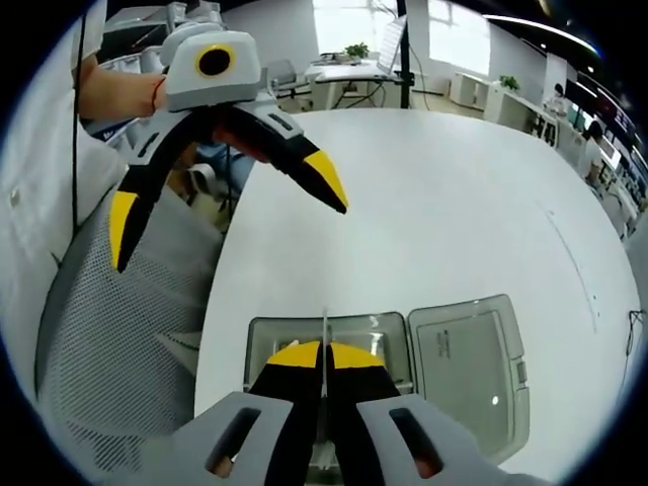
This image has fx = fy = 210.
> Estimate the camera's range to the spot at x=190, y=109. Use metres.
~0.116 metres
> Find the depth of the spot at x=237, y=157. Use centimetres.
~92.7 centimetres
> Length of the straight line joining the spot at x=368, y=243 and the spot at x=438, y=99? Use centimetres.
~471.0 centimetres
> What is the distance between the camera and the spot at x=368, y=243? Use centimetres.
~24.3 centimetres
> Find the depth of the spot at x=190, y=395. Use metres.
~0.169 metres
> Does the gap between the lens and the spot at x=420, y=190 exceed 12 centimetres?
Yep
